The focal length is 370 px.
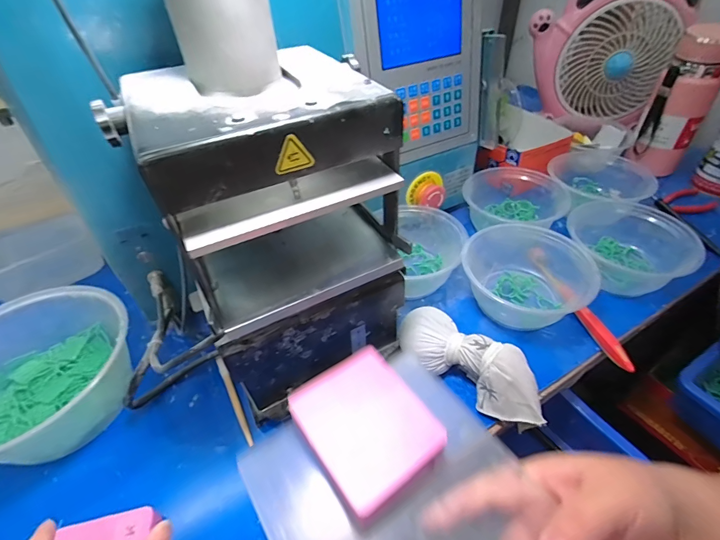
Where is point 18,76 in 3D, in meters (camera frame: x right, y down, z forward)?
(-0.228, -0.130, 0.256)

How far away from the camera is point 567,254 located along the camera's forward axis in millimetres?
412

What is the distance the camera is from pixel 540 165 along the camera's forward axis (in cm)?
53.2

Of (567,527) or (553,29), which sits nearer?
(567,527)

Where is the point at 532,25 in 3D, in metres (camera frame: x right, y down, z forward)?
(0.288, -0.408, 0.602)

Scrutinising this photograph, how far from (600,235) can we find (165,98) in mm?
508

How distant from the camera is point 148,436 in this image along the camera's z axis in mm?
351

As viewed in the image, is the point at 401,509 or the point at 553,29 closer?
the point at 401,509

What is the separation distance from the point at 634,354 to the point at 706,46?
0.45 m

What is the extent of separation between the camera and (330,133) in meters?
0.20

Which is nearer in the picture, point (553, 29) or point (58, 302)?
point (58, 302)

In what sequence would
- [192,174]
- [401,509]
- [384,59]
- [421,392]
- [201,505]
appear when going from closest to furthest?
[192,174] → [401,509] → [421,392] → [201,505] → [384,59]

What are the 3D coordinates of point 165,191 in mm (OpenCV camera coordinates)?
(-92, -37, 179)

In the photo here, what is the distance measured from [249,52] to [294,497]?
259 millimetres

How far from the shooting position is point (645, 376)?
1.832 feet

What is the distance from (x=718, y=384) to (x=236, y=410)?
2.109ft

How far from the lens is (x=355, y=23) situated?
0.36 m

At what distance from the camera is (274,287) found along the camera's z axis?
0.27m

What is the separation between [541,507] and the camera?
0.676ft

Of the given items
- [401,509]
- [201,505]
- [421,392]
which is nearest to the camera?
[401,509]

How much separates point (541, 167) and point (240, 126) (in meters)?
0.48

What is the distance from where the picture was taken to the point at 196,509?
0.994 feet

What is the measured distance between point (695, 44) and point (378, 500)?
690mm
